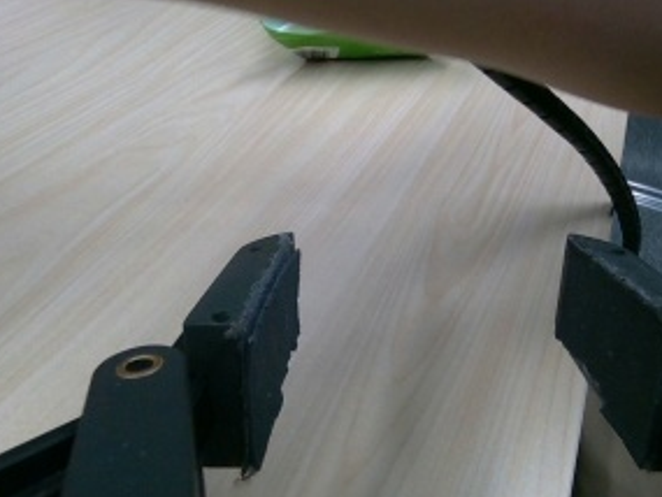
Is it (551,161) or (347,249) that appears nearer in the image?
(347,249)

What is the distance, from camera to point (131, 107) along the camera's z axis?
319 millimetres

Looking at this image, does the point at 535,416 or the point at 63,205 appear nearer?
the point at 535,416

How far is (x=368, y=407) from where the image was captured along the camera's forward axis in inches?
7.21

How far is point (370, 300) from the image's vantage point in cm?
21.7

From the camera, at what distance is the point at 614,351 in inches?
3.21

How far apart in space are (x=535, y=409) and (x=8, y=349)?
0.20 metres

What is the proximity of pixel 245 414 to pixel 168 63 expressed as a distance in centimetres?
33.6

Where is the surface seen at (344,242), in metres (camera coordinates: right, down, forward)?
(0.007, -0.003, 0.241)

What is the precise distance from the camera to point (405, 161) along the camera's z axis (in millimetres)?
285

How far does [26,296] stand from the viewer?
0.723 ft

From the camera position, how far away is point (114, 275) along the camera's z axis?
8.97 inches

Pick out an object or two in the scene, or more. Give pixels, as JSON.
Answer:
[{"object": "forearm", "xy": [591, 19]}]

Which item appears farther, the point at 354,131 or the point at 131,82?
the point at 131,82

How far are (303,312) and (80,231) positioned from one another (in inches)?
4.51

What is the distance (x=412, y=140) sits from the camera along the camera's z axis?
29.9 centimetres

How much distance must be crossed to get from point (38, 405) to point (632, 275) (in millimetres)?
193

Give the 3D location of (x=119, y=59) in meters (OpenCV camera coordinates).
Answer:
(-0.144, -0.131, 0.361)
